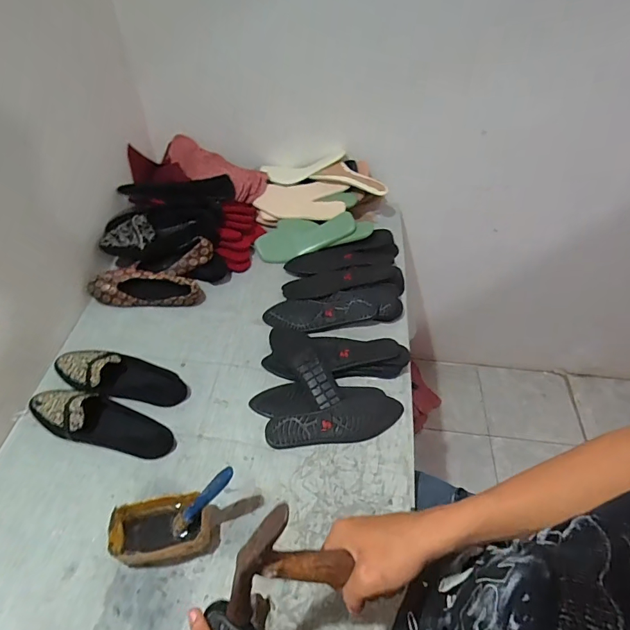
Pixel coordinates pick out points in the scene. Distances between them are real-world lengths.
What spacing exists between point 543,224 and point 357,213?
65.1cm

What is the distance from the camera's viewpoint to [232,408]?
76.0 cm

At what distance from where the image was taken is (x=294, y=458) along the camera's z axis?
701 mm

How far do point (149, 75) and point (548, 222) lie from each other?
1272 mm

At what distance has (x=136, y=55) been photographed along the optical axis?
1087 mm

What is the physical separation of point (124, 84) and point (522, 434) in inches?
67.12

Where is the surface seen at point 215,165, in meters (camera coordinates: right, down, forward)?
(-0.268, -0.406, 1.138)

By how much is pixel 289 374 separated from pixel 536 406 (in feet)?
4.27

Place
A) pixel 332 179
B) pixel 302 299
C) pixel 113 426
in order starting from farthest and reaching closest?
pixel 332 179 > pixel 302 299 > pixel 113 426

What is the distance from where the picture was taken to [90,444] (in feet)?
2.33

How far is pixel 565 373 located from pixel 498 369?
28.0 cm

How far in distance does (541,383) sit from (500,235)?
73.2 centimetres

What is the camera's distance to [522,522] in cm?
37.7

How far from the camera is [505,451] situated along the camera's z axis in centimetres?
153.9

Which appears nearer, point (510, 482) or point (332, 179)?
point (510, 482)

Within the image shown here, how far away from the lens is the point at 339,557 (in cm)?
39.4

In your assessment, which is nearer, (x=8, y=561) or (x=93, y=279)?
(x=8, y=561)

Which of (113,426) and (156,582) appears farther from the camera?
(113,426)

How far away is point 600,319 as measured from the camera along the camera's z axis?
163.7 centimetres

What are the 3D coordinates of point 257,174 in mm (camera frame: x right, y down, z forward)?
(-150, -367, 1095)

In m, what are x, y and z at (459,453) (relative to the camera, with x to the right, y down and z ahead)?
(0.519, 0.496, 1.507)

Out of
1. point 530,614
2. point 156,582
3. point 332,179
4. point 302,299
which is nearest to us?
point 530,614

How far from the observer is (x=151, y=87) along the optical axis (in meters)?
1.18
